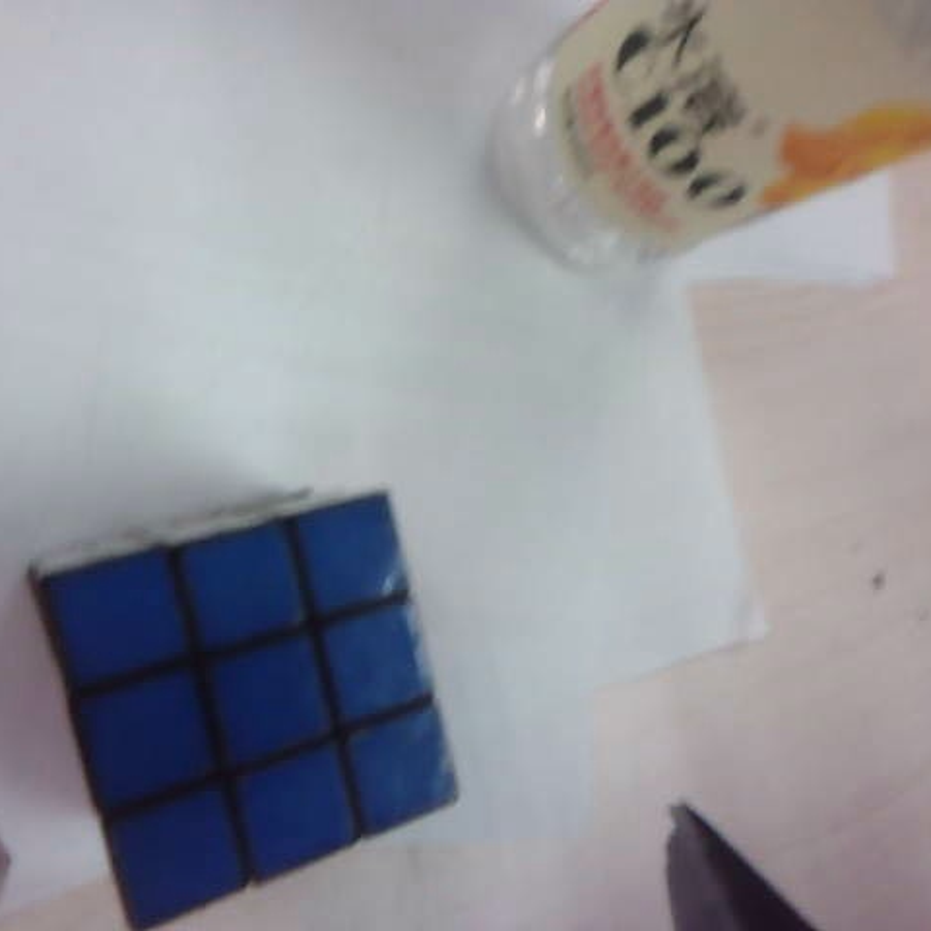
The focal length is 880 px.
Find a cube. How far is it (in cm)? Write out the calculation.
Position in the image: (243, 658)
Endpoints: (80, 747), (423, 655)
Size in pixels = √((423 − 80)² + (747 − 655)²) = 355 px
True size ≈ 5.5 cm
Distance from the camera = focal length × true size / size in pixels = 880 × 5.5 / 355 = 13.6 cm
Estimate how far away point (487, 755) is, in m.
0.220
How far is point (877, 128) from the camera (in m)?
0.152
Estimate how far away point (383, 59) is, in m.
0.215
